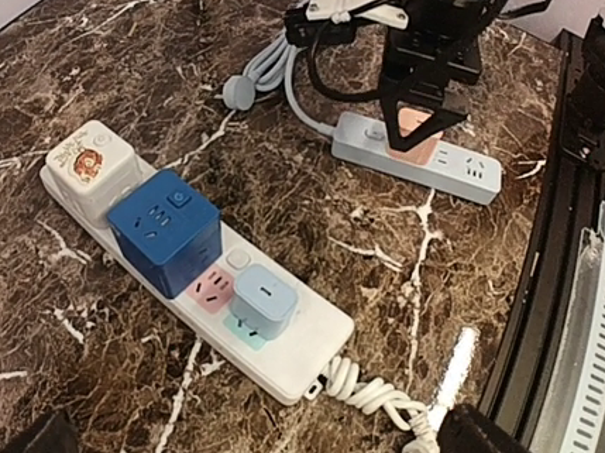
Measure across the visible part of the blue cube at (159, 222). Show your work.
Physical size ≈ 8.1 cm
Opposite edges: (129, 192), (206, 269)
Size in the image = √((206 - 129)² + (269 - 192)²) = 109 px
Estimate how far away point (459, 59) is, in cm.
30.3
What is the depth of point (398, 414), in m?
0.32
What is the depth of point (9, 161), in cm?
46.0
